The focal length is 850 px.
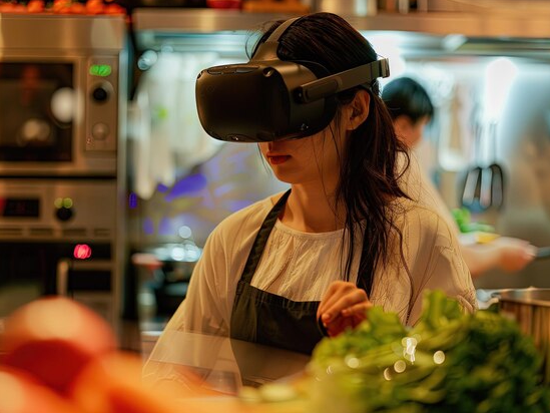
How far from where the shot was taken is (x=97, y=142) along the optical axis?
2.96 meters

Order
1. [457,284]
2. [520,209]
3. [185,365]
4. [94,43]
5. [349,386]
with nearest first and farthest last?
1. [349,386]
2. [185,365]
3. [457,284]
4. [94,43]
5. [520,209]

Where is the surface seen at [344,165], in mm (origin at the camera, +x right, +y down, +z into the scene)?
(116, -68, 1433)

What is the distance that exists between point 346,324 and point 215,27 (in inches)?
84.0

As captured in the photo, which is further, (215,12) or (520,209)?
(520,209)

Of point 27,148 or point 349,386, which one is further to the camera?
point 27,148

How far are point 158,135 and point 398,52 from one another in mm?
1006

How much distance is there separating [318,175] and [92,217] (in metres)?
1.68

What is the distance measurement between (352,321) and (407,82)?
190cm

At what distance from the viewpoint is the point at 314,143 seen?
53.5 inches

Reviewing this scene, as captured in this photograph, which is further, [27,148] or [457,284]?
[27,148]

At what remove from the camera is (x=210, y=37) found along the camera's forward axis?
3.19 meters

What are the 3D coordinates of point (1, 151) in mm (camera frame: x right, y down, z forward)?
(-945, -189, 2956)

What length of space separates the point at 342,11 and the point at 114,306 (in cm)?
131

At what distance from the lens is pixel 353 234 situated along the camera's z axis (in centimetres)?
141

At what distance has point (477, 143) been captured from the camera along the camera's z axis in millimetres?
3603

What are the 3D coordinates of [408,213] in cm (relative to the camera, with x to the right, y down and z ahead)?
(22, 1, 142)

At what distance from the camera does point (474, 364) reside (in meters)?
0.64

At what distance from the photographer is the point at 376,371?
0.63 metres

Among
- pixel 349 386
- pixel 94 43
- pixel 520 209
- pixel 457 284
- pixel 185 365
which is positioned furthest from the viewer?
pixel 520 209

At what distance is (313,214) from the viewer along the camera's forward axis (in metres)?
1.48

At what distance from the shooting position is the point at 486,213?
143 inches

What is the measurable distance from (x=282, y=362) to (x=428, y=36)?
2267 millimetres
